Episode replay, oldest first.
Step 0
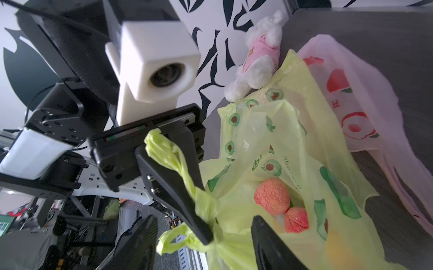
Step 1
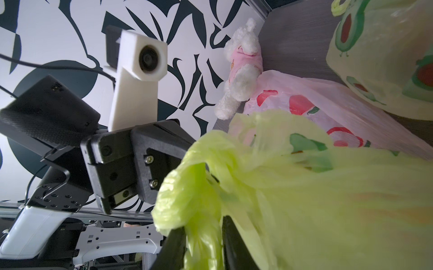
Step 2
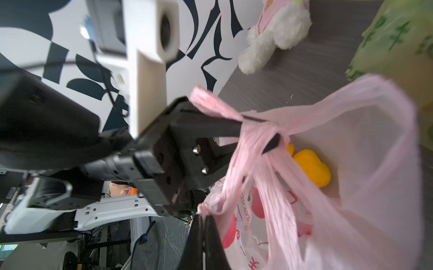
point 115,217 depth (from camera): 34.4 cm
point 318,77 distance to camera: 33.7 cm
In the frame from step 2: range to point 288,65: 39.5 cm
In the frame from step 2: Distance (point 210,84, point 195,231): 59.4 cm
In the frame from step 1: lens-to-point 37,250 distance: 27.8 cm
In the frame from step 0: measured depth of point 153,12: 6.9 cm
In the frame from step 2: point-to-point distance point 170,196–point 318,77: 38.9 cm
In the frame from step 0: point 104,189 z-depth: 38.4 cm
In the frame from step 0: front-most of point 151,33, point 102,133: point 151,33
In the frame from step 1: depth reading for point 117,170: 12.4 cm
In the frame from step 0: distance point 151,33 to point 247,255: 13.4 cm
